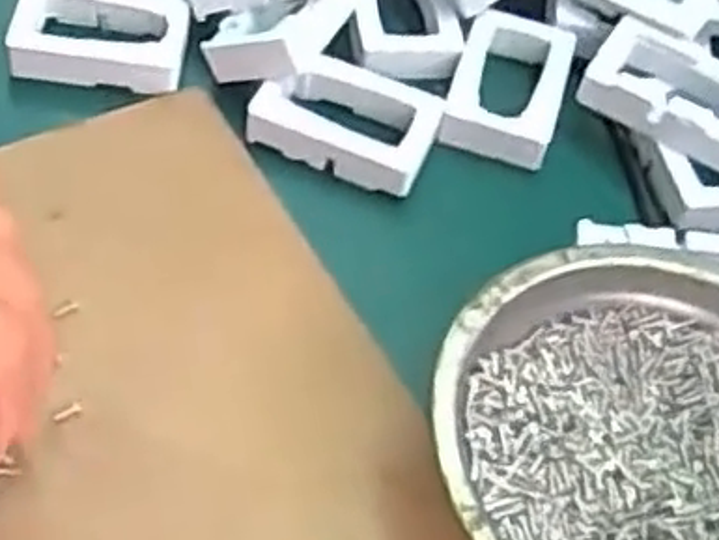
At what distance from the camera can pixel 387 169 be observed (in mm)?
391

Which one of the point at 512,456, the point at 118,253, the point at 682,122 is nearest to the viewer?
the point at 512,456

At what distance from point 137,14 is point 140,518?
0.193 m

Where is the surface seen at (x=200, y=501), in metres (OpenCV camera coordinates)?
(-0.044, 0.063, 0.320)

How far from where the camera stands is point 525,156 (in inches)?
16.10

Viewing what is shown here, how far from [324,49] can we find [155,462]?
0.163 metres

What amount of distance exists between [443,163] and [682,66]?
0.094 meters

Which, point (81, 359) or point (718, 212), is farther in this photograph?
point (718, 212)

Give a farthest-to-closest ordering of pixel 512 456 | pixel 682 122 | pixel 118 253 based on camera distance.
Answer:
pixel 682 122 > pixel 118 253 > pixel 512 456

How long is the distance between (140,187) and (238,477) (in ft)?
0.359

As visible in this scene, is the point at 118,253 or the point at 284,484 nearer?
the point at 284,484

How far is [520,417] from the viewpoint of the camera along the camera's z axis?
0.327 metres

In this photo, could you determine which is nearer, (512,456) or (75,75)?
(512,456)

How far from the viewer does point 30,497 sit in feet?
1.038

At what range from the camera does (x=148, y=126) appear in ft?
1.320

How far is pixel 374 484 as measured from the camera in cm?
32.4

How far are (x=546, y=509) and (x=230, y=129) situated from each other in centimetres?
16.9

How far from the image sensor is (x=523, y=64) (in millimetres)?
446

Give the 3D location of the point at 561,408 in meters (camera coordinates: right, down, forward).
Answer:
(0.056, 0.038, 0.332)

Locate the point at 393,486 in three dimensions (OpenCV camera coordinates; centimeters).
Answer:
(0.9, 5.9, 32.3)

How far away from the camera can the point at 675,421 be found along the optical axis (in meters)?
0.347

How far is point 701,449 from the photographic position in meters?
0.338

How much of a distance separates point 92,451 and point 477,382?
0.110m
